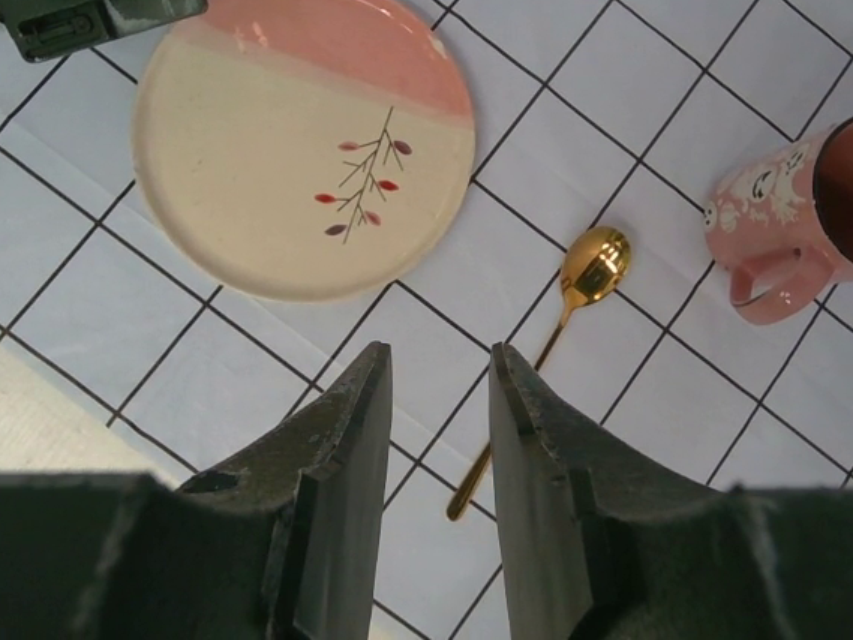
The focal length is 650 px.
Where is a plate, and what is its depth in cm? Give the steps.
Location: (303, 111)
Edge pixels: (134, 137), (474, 137)
Span in the image = 474 − 134 = 340 px
True span ≈ 20.9 cm
Distance = focal length × true span ÷ span in the image = 650 × 20.9 ÷ 340 = 40.0 cm
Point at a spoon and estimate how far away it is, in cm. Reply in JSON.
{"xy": [598, 257], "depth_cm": 40.5}
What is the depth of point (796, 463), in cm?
43.4
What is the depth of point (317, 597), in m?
0.06
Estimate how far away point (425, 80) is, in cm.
41.6
